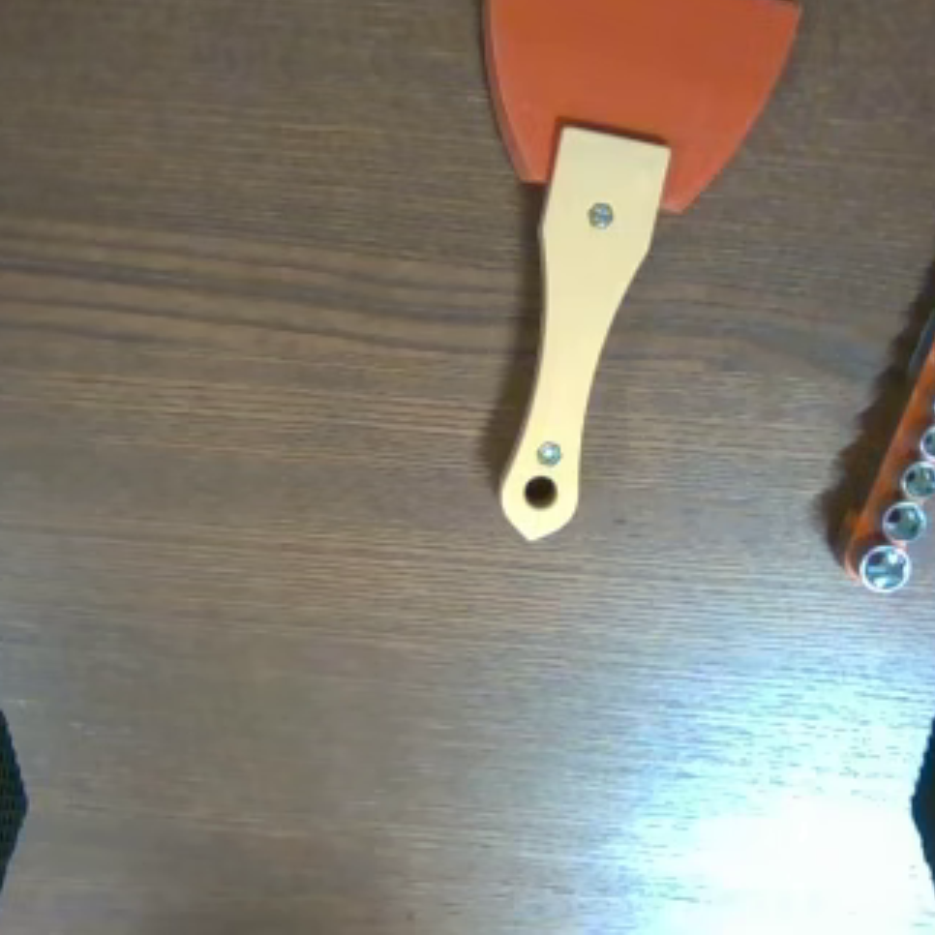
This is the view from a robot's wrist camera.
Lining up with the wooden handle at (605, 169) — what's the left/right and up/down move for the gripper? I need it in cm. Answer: Right by 4.3 centimetres, up by 1.8 centimetres
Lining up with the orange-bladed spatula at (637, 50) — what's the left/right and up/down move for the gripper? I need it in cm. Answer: Right by 5.4 centimetres, up by 5.1 centimetres
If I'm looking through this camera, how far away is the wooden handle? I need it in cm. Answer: 28.9 centimetres
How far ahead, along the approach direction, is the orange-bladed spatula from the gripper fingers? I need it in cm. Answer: 24.0 centimetres
